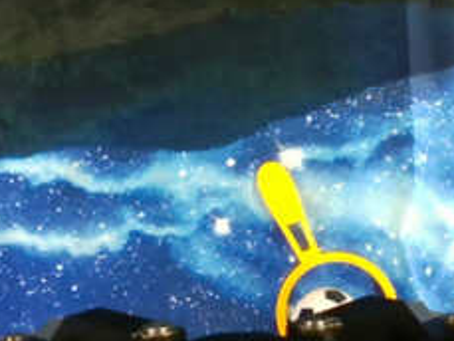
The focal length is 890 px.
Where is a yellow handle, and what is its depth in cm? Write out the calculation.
Location: (274, 181)
Endpoints: (265, 163), (313, 258)
Span in the image = sqrt((313 - 265)^2 + (258 - 163)^2) = 106 px
True span: about 5.3 cm
Distance from the camera = focal length * true span / span in the image = 890 * 5.3 / 106 = 44.5 cm
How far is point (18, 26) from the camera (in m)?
0.443
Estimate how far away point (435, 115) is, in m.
0.443
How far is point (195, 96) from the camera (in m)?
0.443
